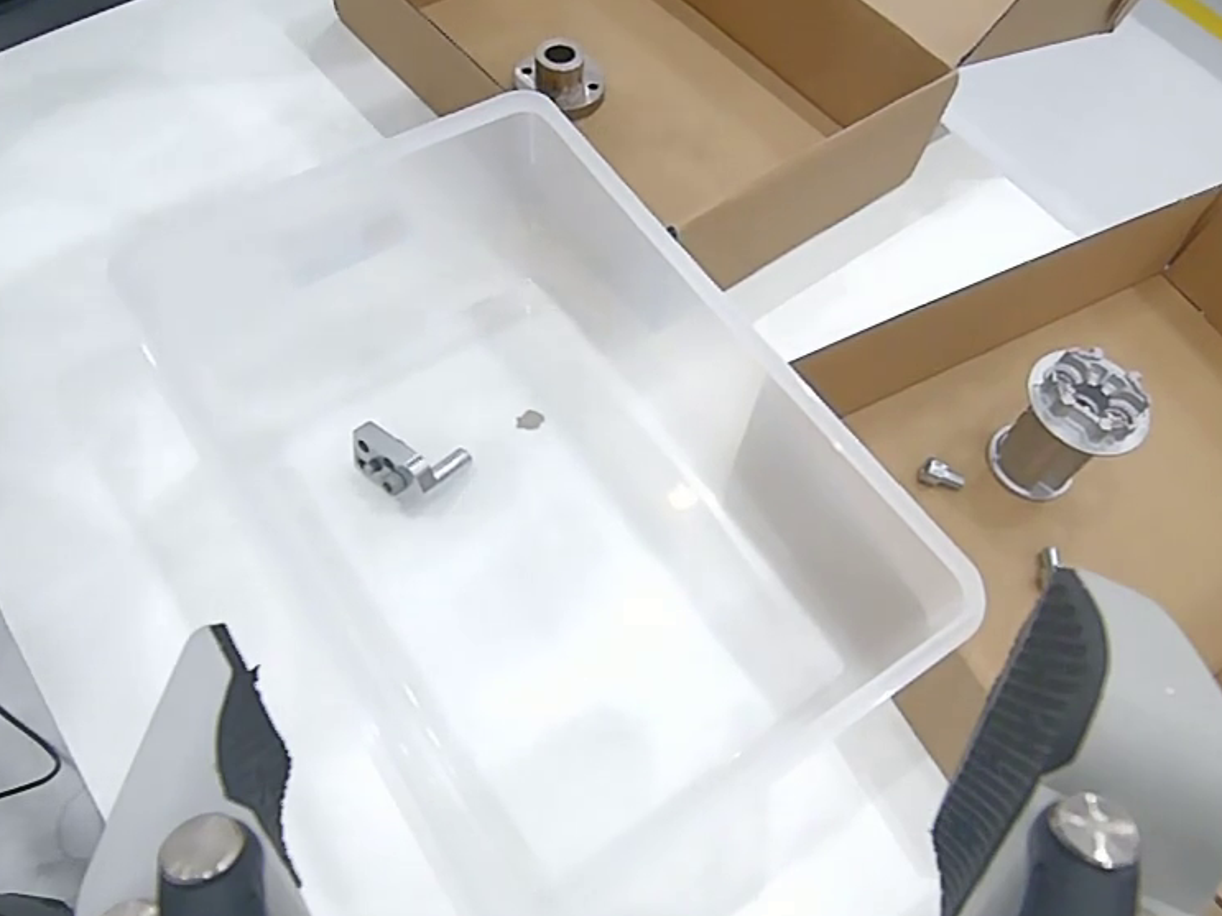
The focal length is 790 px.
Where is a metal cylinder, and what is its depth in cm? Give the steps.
Pixel: (1087, 403)
Endpoints: (991, 465), (1135, 373)
Size in pixels = sqrt((1135 - 991)^2 + (465 - 373)^2) = 171 px
True size ≈ 7.7 cm
Distance = focal length * true size / size in pixels = 790 * 7.7 / 171 = 35.6 cm
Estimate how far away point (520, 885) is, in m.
0.308
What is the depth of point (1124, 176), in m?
1.491
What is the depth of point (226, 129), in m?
0.448
